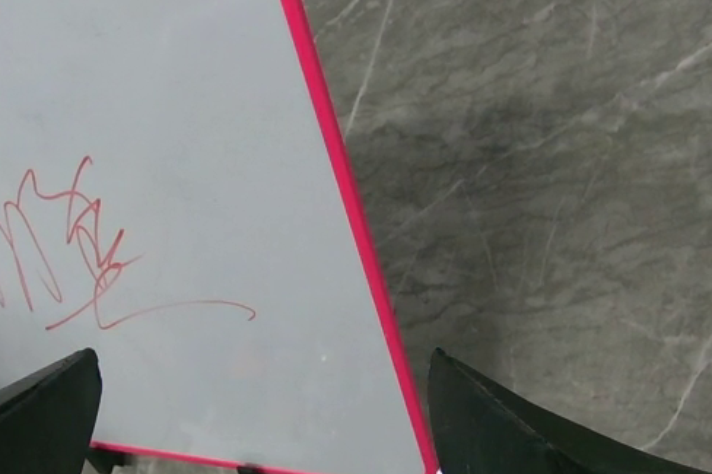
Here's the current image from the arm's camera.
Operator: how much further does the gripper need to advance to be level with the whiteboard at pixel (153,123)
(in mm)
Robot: About 131 mm, forward only.
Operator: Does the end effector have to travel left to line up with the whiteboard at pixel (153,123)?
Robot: Yes
